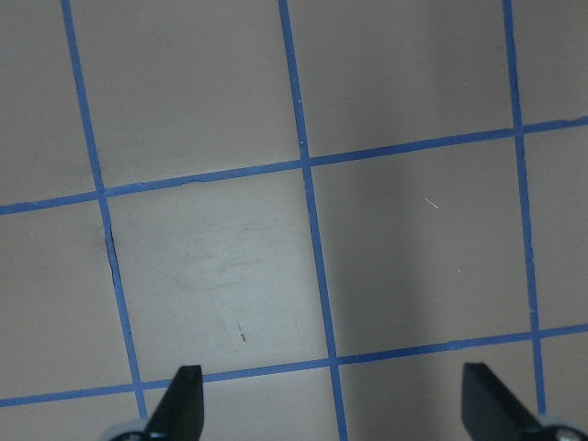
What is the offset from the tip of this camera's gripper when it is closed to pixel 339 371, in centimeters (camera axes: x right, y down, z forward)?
(3.8, 12.4, 35.0)

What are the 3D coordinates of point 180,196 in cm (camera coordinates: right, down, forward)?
(-13.6, -2.7, 49.3)

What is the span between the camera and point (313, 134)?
0.482 m

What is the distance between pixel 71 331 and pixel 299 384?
0.933 feet

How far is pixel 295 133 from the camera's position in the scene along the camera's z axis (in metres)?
0.483

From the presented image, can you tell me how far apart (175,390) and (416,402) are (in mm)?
457

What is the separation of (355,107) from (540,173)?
22.3 centimetres

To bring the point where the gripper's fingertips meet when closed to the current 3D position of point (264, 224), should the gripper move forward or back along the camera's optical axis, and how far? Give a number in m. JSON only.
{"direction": "forward", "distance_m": 0.334}

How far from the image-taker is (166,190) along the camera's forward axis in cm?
49.3

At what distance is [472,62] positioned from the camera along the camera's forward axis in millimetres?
470

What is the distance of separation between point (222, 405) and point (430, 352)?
0.259m

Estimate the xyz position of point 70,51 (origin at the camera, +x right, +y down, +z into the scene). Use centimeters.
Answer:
(-25.8, -19.0, 47.9)

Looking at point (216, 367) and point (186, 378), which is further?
point (216, 367)

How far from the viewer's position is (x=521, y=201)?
19.05 inches

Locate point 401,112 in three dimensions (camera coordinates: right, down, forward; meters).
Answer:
(0.116, -0.120, 0.477)

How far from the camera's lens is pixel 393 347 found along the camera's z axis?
0.506 metres

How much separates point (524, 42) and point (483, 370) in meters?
0.451

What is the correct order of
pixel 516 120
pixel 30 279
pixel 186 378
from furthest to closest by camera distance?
pixel 30 279 → pixel 516 120 → pixel 186 378

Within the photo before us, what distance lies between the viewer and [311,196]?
489mm

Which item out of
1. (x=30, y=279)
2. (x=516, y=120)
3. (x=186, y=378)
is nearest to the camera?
(x=186, y=378)

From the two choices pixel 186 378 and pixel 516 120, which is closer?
pixel 186 378

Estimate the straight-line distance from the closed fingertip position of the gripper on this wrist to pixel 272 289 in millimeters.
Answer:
345

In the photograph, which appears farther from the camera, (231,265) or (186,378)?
(231,265)

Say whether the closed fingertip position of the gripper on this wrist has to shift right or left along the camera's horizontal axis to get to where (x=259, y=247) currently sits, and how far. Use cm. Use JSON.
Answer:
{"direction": "left", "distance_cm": 5.7}

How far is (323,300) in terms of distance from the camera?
19.75 inches

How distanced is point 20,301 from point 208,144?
298 mm

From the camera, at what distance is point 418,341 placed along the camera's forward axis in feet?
1.653
